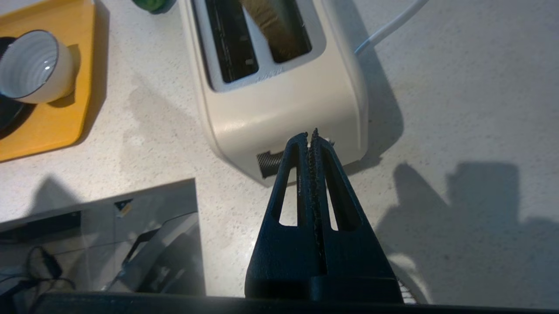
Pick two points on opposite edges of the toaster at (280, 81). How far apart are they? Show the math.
Real span ~ 12.2 cm
Edges: (196, 98), (358, 66)
Apparent span = sqrt((358 - 196)**2 + (98 - 66)**2) = 165 px
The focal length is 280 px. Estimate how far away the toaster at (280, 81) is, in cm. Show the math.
Depth = focal length * real span / apparent span = 280 * 12.2 / 165 = 20.7 cm
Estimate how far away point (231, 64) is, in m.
0.231
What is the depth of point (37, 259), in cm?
147.5
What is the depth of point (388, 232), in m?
0.322
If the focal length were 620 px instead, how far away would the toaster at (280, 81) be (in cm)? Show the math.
Depth = focal length * real span / apparent span = 620 * 12.2 / 165 = 45.8 cm
